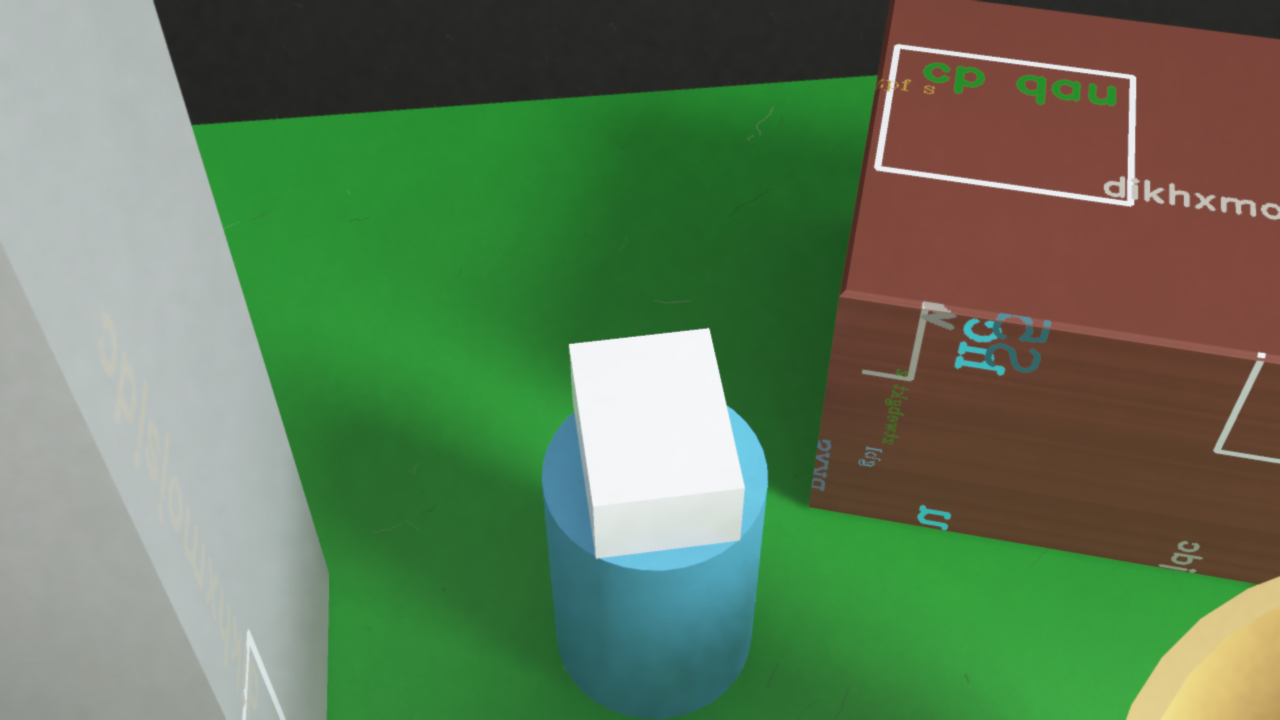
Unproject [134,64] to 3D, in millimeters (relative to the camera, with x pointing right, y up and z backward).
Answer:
(-50, 29, -154)

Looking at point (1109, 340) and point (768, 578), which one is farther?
point (768, 578)

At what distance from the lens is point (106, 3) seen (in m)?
0.14

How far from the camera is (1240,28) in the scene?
576 mm

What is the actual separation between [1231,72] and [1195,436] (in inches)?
2.44

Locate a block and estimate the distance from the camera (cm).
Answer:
(655, 443), 20.3 cm

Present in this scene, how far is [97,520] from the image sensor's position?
0.453ft

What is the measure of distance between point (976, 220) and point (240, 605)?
117 millimetres

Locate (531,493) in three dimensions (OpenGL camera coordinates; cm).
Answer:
(-1.8, -2.3, -26.6)

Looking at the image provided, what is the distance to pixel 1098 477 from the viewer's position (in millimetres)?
240

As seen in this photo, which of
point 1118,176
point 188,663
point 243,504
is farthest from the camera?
point 1118,176

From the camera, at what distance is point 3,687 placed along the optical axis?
0.16 metres

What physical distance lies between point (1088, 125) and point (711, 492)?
0.09 metres

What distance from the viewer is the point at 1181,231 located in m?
0.23

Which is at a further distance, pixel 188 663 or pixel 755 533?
pixel 755 533

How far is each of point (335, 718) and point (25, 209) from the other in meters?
0.14

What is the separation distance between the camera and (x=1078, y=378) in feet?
0.73

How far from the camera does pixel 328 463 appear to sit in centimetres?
27.0
